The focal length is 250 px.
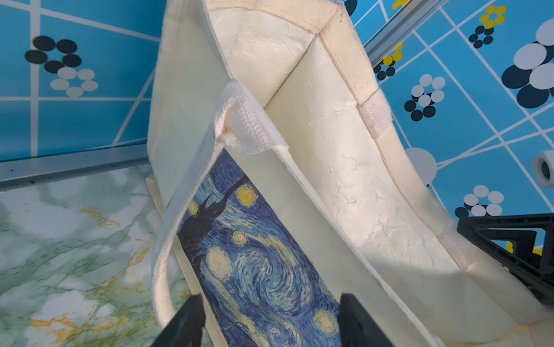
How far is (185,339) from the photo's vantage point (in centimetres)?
7.9

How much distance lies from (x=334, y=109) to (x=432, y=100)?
35.1 centimetres

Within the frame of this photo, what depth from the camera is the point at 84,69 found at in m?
0.236

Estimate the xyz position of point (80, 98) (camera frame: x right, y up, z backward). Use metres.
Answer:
(-0.214, 0.076, -0.259)

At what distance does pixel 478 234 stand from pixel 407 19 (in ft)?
1.304

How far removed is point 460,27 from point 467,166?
23.2 centimetres

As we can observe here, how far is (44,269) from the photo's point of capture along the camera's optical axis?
0.750ft

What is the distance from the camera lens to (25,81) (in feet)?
0.702

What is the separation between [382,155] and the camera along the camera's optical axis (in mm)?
277

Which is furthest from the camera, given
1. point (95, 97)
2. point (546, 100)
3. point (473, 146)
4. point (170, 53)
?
point (473, 146)

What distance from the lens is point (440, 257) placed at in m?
0.278

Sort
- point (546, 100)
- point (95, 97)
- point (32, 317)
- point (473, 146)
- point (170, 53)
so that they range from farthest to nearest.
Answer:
point (473, 146) > point (546, 100) > point (95, 97) > point (32, 317) > point (170, 53)

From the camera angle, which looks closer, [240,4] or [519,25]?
[240,4]

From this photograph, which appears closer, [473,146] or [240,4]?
[240,4]

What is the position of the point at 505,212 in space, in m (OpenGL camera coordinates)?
(0.399, -0.064, -0.455)

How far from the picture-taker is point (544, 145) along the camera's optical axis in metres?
0.408

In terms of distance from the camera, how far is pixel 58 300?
0.741ft

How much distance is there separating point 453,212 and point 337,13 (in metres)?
0.449

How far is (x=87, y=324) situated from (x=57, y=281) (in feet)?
0.157

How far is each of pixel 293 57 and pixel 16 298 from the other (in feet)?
1.042

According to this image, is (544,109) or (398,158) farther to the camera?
(544,109)

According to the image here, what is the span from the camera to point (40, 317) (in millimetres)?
214

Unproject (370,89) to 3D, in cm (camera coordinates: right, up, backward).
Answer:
(9.2, 7.8, -24.8)
